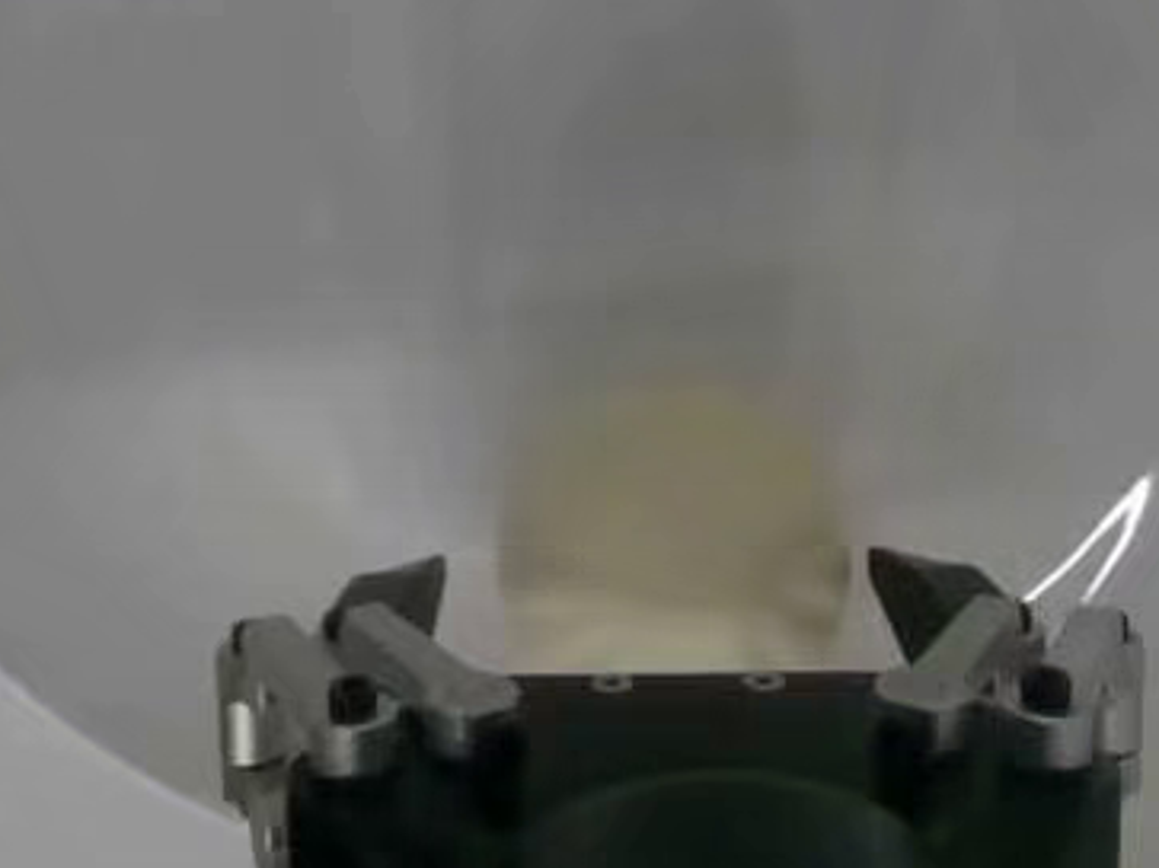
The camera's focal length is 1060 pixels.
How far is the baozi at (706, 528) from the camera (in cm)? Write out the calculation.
Physical size ≈ 8.1 cm
Endpoints: (502, 528), (844, 528)
Apparent size = 844 − 502 = 342 px
Depth = focal length × physical size ÷ apparent size = 1060 × 8.1 ÷ 342 = 25.1 cm
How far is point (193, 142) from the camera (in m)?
0.221
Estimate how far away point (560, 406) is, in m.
0.241
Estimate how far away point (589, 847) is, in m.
0.127
